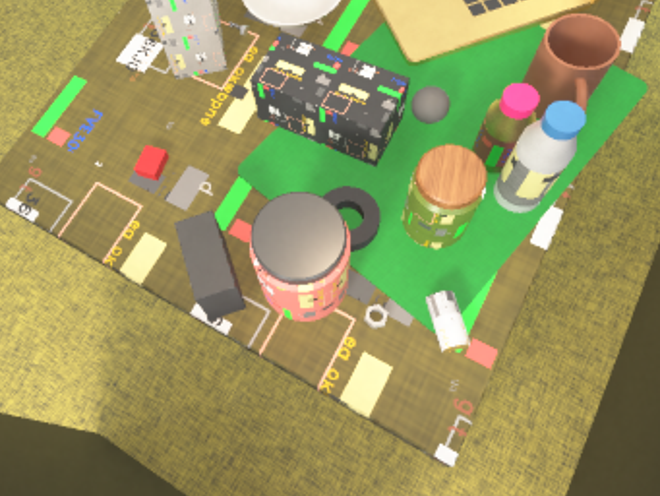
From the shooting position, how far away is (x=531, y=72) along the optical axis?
65.3 cm

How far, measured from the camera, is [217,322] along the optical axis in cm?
61.0

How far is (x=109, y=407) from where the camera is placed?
1.419 m

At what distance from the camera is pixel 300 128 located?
0.664m

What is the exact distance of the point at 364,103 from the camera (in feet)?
1.989

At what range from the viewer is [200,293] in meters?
0.540

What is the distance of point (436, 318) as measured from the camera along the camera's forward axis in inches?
23.26

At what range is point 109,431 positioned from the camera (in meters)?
1.402

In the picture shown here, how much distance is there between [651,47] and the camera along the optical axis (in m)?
1.758
